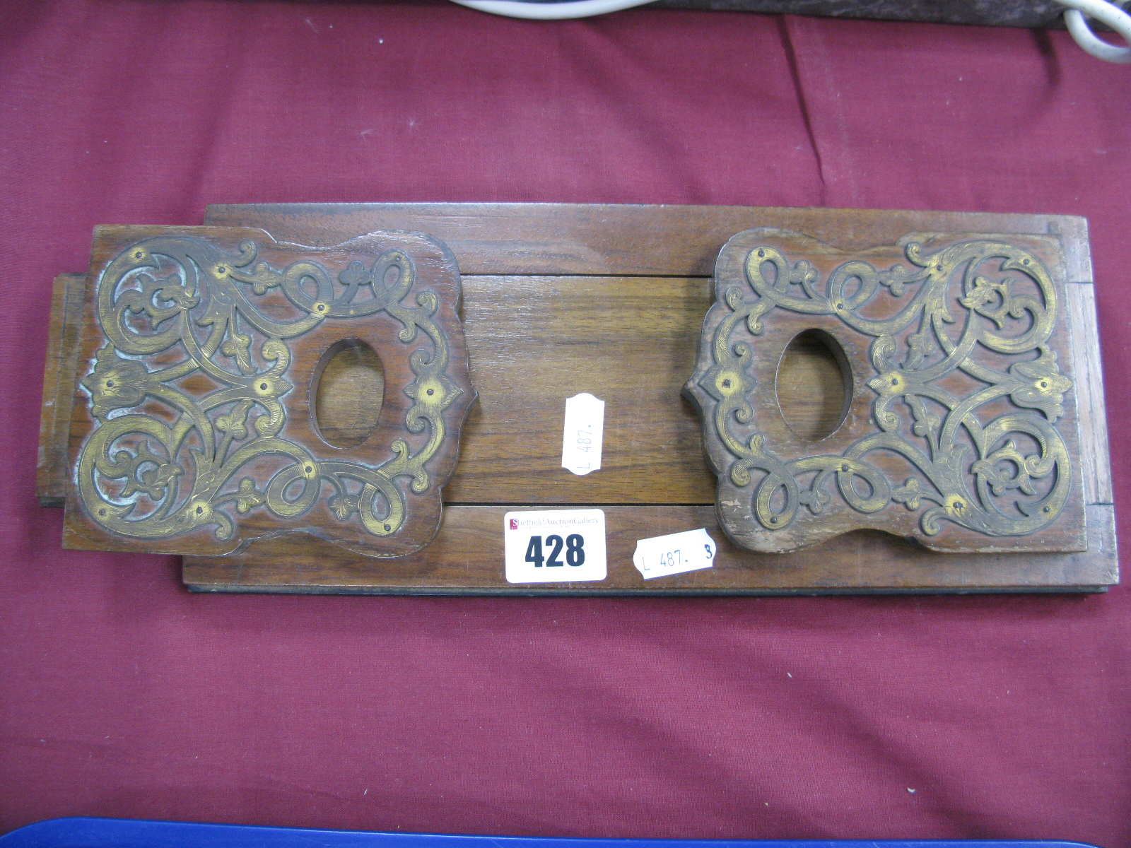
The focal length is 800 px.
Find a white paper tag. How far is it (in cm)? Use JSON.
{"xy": [554, 546], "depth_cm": 29.6}
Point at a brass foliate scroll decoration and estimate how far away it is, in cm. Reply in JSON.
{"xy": [910, 399], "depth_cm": 28.7}
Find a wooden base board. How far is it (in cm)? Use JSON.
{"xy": [633, 362], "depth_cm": 30.4}
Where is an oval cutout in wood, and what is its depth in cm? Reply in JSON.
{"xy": [813, 384], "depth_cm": 30.4}
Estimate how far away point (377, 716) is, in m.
0.305
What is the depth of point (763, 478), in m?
0.280
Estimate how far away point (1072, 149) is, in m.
0.351
